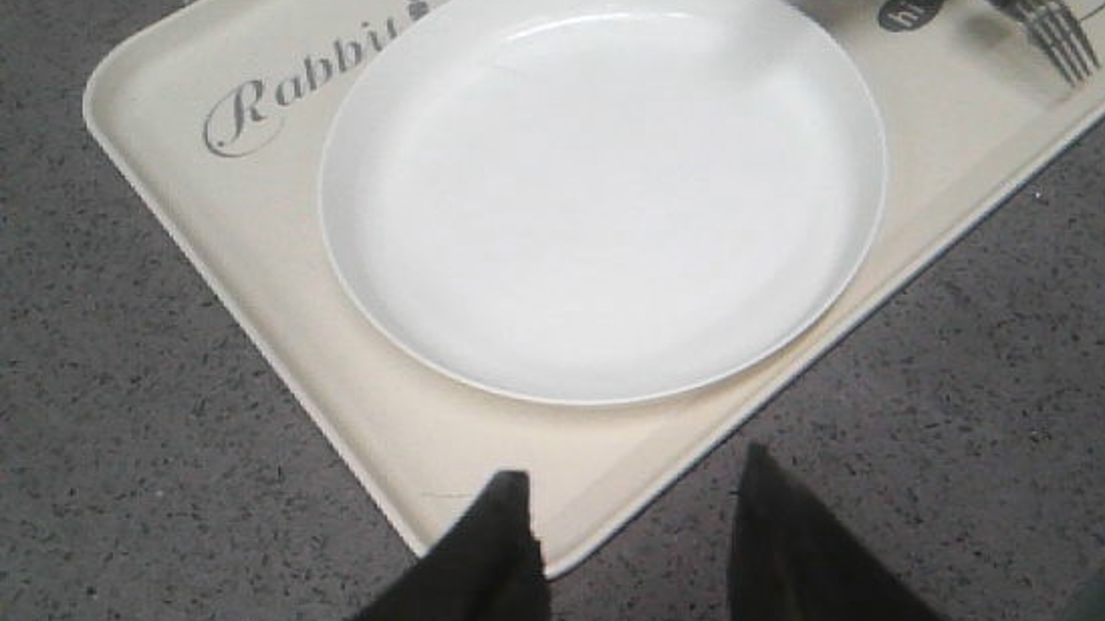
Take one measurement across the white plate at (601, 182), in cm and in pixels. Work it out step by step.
True size ~ 18.2 cm
Opposite edges: (321, 182), (884, 182)
Apparent size = 884 - 321 = 563 px
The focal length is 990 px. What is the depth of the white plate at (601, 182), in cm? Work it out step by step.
Distance = focal length * true size / apparent size = 990 * 18.2 / 563 = 32.0 cm
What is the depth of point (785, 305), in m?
0.31
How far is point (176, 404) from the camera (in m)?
0.31
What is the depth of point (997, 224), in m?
0.33
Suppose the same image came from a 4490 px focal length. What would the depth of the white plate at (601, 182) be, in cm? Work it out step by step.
Distance = focal length * true size / apparent size = 4490 * 18.2 / 563 = 145.1 cm
